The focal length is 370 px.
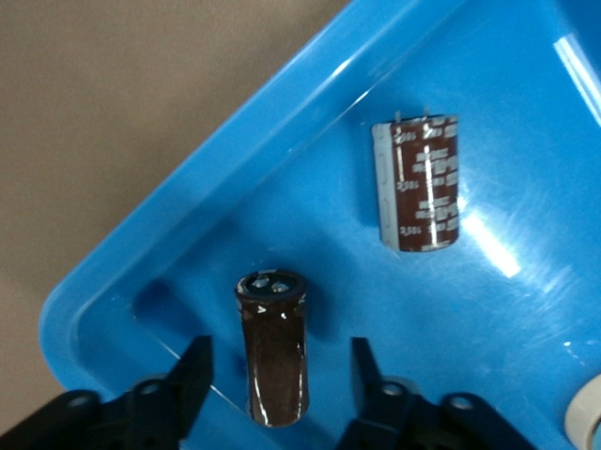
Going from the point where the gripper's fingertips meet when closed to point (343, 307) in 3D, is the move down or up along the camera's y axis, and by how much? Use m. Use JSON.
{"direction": "up", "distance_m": 0.026}

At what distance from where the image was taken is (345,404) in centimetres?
18.6

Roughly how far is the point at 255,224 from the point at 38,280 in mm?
106

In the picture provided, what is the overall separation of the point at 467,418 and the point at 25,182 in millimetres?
186

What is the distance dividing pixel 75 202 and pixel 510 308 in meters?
0.202

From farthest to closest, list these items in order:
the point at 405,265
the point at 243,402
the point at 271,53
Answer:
the point at 243,402 → the point at 405,265 → the point at 271,53

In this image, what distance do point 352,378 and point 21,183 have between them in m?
0.162

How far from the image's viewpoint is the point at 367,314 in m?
0.170

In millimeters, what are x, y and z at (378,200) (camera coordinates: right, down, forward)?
(28, -11, 134)

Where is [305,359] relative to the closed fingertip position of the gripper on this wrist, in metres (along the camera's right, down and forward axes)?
(0.011, -0.007, -0.011)

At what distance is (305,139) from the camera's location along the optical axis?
0.142 m

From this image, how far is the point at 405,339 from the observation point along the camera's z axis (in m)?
0.174

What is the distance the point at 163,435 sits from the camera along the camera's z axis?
8.7cm

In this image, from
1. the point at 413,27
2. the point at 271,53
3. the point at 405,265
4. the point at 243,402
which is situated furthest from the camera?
the point at 243,402

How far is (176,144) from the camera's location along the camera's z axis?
0.149 meters

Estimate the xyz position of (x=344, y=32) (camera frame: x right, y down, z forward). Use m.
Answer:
(0.012, -0.058, 0.107)

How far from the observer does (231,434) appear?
0.176 meters

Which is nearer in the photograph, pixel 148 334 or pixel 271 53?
pixel 271 53

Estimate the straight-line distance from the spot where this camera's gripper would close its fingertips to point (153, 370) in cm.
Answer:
5.8

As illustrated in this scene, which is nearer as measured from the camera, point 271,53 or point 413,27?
point 413,27

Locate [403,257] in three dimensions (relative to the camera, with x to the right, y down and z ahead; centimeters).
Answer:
(4.4, 1.3, 16.1)

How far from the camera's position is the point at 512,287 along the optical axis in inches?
6.54

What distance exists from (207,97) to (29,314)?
0.134 meters

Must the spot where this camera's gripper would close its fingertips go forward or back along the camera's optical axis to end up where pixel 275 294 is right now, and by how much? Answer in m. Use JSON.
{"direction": "back", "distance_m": 0.023}

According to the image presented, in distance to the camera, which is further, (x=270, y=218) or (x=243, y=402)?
(x=243, y=402)

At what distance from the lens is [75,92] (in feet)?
0.468
